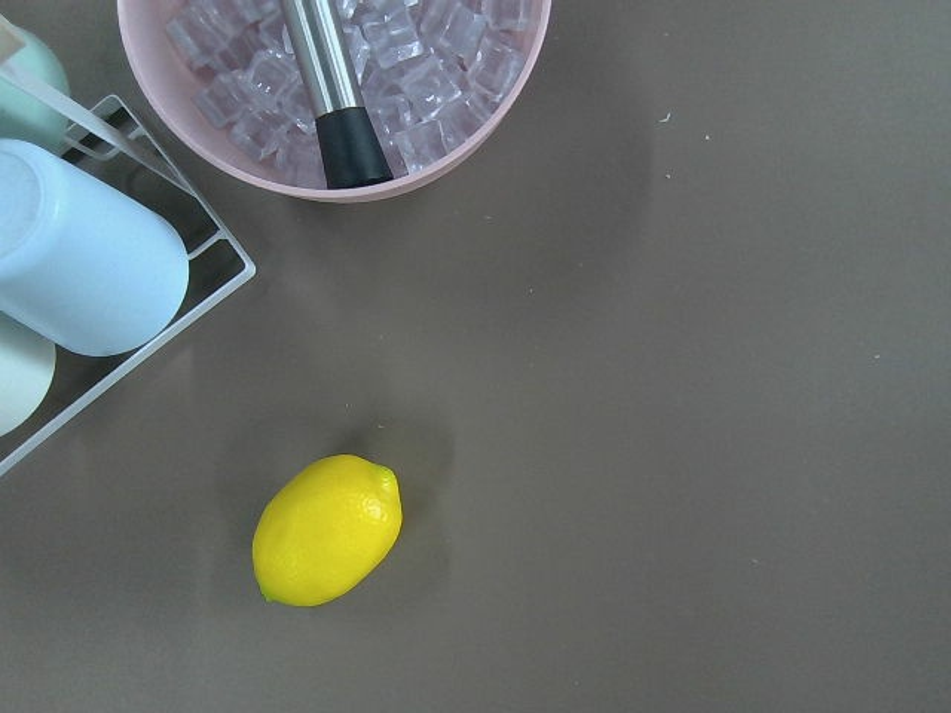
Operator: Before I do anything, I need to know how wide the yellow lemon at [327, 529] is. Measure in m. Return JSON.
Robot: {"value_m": 0.063}
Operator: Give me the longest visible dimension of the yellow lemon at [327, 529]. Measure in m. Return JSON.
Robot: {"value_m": 0.088}
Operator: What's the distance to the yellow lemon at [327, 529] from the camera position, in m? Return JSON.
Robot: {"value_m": 0.342}
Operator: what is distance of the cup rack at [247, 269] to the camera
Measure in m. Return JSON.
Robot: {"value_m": 0.392}
